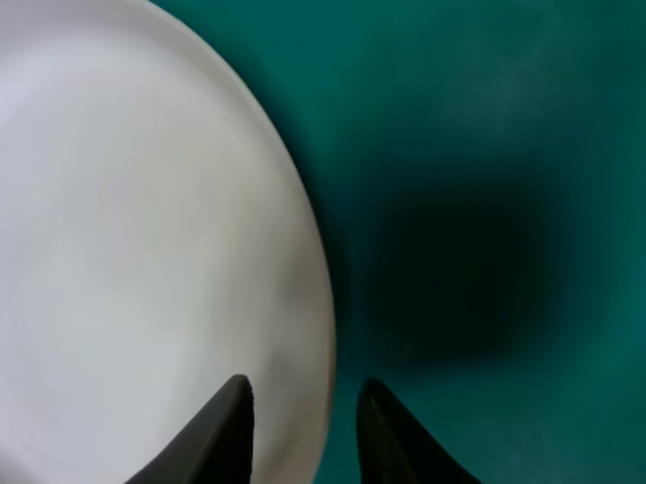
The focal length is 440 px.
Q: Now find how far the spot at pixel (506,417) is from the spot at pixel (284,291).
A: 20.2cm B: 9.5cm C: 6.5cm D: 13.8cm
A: C: 6.5cm
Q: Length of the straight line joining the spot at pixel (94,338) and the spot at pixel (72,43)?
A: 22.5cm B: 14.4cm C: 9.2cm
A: C: 9.2cm
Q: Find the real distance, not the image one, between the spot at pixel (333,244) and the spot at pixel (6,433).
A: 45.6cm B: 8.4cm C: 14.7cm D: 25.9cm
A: C: 14.7cm
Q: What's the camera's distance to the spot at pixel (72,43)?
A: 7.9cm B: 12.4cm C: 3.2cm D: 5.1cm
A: B: 12.4cm
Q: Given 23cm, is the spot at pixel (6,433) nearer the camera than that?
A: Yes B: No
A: A: Yes
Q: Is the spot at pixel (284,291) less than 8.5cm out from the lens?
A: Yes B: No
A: B: No
